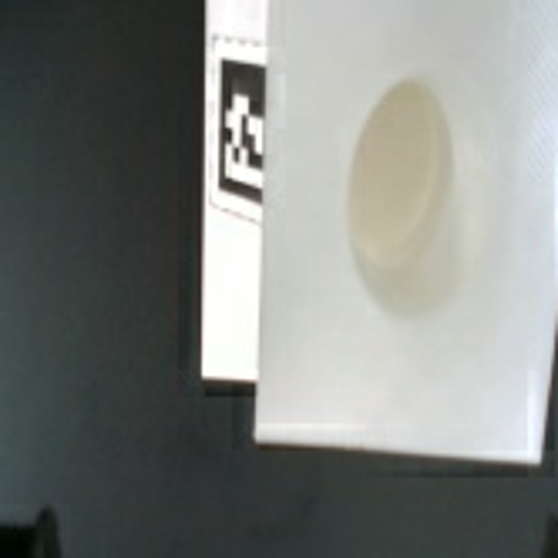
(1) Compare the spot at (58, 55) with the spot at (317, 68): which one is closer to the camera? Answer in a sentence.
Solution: Between the spot at (58, 55) and the spot at (317, 68), the one that comes first in depth is the spot at (317, 68).
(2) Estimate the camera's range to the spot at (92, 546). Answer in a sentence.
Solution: The distance between the lens and the spot at (92, 546) is 0.175 m.
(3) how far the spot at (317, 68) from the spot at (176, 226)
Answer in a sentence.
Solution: The segment joining the spot at (317, 68) and the spot at (176, 226) has a length of 0.081 m.
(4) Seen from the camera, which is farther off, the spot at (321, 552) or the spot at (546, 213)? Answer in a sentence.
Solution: From the camera's viewpoint, the farther of the spot at (321, 552) and the spot at (546, 213) is the spot at (321, 552).
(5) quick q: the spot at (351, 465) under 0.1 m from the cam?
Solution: no
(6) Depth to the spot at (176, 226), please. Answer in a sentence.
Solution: As far as I can tell, the spot at (176, 226) is 0.160 m from the camera.
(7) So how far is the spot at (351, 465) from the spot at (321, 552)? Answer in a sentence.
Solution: From the spot at (351, 465) to the spot at (321, 552) it is 0.020 m.
